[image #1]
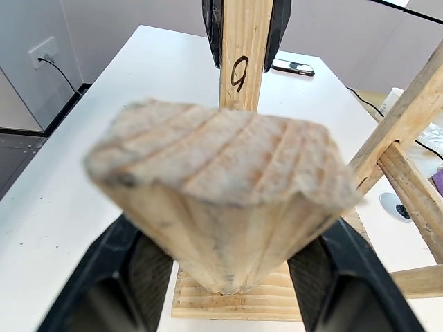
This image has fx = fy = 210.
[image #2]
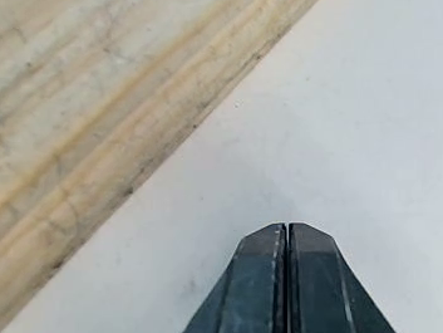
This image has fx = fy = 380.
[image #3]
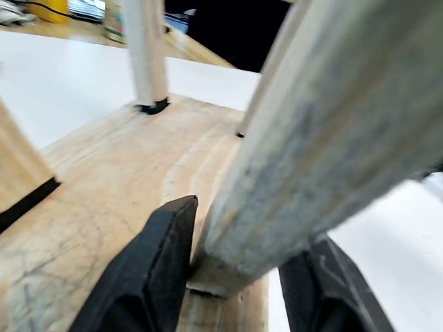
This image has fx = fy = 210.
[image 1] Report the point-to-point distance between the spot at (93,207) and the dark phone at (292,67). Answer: I get 66.9 cm.
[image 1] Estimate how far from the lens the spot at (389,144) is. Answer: Looks like 19.6 cm.
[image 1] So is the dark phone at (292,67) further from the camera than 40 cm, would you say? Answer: yes
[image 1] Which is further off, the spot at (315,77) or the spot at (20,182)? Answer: Looks like the spot at (315,77).
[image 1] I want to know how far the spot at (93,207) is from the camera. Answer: 25.3 cm.
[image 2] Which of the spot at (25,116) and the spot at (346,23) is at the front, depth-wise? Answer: The spot at (25,116) is nearer the lens.
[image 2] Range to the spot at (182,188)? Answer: 10.8 cm from the camera.
